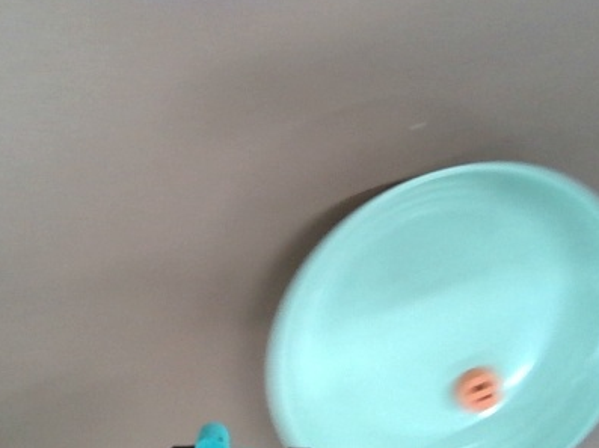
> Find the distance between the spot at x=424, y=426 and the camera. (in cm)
~33.0 centimeters
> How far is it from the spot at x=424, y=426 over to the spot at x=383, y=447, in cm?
~2.7 centimeters
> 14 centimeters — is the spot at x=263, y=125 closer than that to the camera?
no
